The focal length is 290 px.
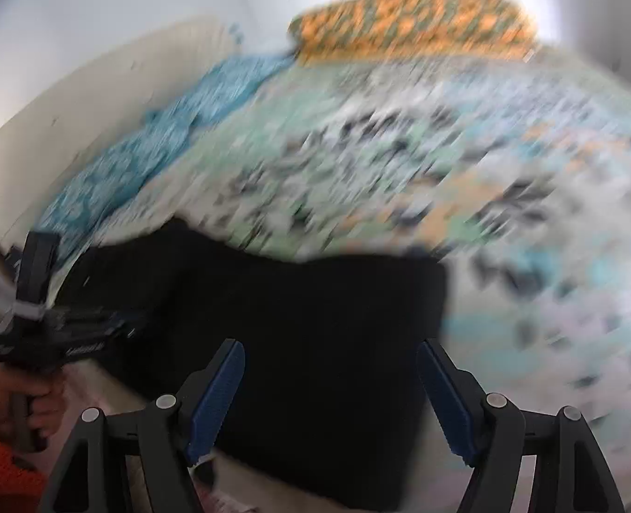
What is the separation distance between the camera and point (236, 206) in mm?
428

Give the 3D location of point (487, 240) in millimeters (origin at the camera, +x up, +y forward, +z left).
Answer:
(16, 227, -156)

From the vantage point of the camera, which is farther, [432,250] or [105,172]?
[105,172]

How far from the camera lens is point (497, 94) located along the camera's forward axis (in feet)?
1.401

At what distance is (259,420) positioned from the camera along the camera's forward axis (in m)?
0.175

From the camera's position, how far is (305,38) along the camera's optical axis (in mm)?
881

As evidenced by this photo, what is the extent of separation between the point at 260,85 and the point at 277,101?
0.430 meters

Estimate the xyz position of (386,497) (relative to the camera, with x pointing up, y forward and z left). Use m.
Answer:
(-0.139, 0.119, -0.039)

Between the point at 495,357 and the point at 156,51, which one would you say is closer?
the point at 495,357

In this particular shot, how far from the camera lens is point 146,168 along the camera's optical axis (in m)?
0.733

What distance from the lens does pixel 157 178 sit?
71.0cm

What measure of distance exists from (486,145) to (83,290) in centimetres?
69.6

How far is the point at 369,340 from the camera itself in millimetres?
191

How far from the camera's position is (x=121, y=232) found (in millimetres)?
563

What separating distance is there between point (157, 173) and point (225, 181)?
0.388 metres

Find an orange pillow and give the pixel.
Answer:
[412, 24]

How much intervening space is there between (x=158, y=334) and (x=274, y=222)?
0.195m
